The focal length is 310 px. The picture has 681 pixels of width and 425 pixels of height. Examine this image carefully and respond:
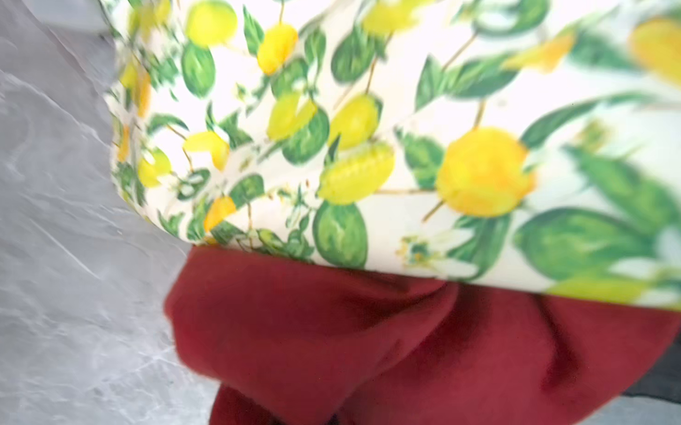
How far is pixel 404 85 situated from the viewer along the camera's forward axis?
0.099 meters

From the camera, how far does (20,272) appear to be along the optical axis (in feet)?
0.612

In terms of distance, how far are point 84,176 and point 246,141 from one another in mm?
157

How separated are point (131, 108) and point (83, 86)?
94mm

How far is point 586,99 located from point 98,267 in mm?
257

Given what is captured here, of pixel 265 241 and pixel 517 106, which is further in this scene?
pixel 265 241

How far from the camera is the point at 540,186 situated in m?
0.080

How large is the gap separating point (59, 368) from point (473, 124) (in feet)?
0.856

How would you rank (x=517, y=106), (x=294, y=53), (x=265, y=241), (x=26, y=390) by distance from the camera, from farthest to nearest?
(x=26, y=390) > (x=294, y=53) > (x=265, y=241) > (x=517, y=106)

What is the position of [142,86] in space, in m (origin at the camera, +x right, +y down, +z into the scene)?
(-0.107, -0.064, 0.158)

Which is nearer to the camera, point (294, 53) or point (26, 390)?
point (294, 53)

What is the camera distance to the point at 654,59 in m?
0.083

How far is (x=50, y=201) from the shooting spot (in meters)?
0.199

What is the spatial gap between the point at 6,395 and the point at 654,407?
1.357 ft

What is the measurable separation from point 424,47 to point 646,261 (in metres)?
0.074

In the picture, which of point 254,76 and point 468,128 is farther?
point 254,76

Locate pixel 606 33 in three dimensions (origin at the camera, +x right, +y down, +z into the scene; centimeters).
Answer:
(6.5, -4.2, 8.7)

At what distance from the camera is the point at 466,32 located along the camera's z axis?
0.307ft

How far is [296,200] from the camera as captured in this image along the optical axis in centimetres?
10.7

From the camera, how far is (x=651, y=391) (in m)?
0.198

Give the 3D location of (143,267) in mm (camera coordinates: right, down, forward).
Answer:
(-136, 35, 198)

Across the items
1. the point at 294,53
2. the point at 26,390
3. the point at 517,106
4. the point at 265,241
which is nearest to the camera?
the point at 517,106

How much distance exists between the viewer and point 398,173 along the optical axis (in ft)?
0.310
